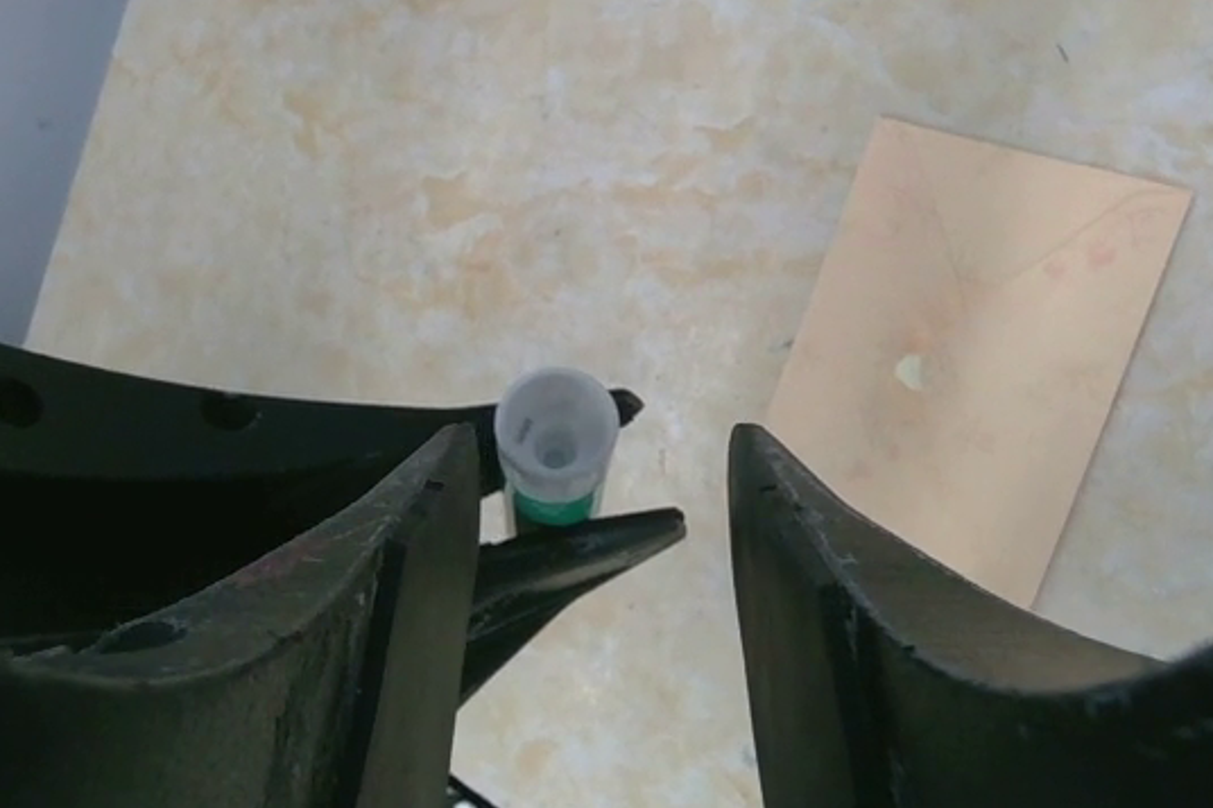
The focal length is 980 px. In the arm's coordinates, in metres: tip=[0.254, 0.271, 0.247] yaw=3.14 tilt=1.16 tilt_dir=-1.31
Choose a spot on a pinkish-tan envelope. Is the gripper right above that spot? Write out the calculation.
Pinkish-tan envelope: pixel (999, 254)
Going straight down, the gripper lands at: (946, 489)
Gap right in the picture: about 0.025 m
Gap up in the picture: about 0.081 m
Picture right, in the arm's axes = (cos(yaw), sin(yaw)) = (cos(3.14), sin(3.14)) = (-1.000, 0.002)
Picture up, in the arm's axes = (-sin(yaw), cos(yaw)) = (-0.002, -1.000)
Move = gap right * picture right + gap up * picture up = 0.025 * (-1.000, 0.002) + 0.081 * (-0.002, -1.000) = (-0.025, -0.081) m
Goal = tip + move = (0.254, 0.271) + (-0.025, -0.081) = (0.229, 0.190) m
Length of the move = sqrt((-0.025)^2 + (-0.081)^2) = 0.085 m
Lined up (within 0.02 m)? 0.085 >= 0.02, so no
